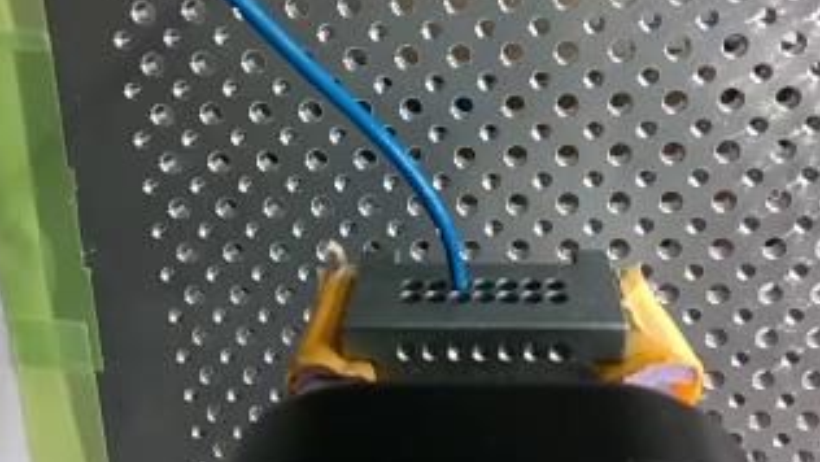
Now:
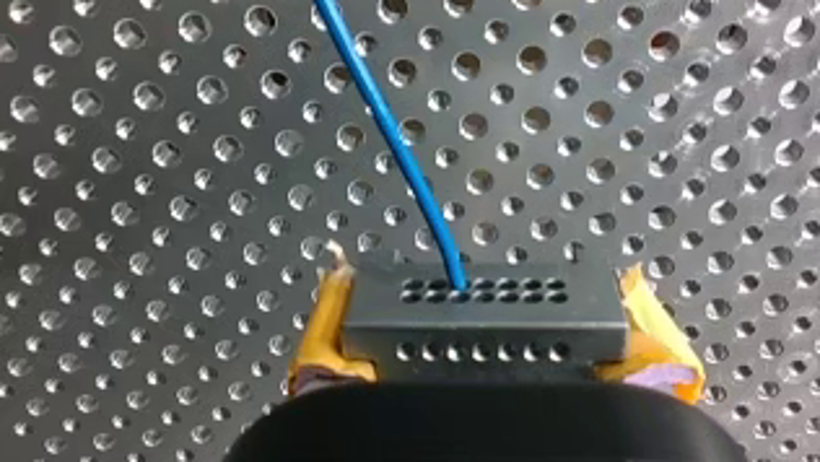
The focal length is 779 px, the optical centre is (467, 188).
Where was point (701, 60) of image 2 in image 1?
[798, 306]
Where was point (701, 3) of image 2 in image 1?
[800, 265]
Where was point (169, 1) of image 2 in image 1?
[408, 231]
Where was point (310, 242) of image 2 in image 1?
hidden
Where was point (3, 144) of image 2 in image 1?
[262, 316]
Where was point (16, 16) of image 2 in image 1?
[296, 232]
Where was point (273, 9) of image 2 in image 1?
[481, 242]
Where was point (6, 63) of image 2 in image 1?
[281, 262]
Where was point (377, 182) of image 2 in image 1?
hidden
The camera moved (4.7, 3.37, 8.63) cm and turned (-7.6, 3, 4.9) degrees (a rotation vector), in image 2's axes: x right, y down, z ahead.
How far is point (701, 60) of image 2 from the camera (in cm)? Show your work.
Match in image 1: (798, 306)
Lens distortion: small
Corrected for the turn = (798, 306) rotated by (7.6, -3, -4.9) degrees = (752, 174)
Shift in y = 174 - 60 = 114 px
Pixels from centre = 174 - 188 = -14 px
Depth = (focal length * move down - pixels from centre * move ahead) / shift = (779 * 3.37 - (-14) * 8.63) / 114 = (2625.23 - (-120.82)) / 114 = 2746.05 / 114 = 24.1 cm
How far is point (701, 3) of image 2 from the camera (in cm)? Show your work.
Match in image 1: (800, 265)
Lens distortion: small
Corrected for the turn = (800, 265) rotated by (7.6, -3, -4.9) degrees = (753, 135)
Shift in y = 135 - 3 = 132 px
Pixels from centre = 135 - 188 = -53 px
Depth = (focal length * move down - pixels from centre * move ahead) / shift = (779 * 3.37 - (-53) * 8.63) / 132 = (2625.23 - (-457.39)) / 132 = 3082.62 / 132 = 23.4 cm
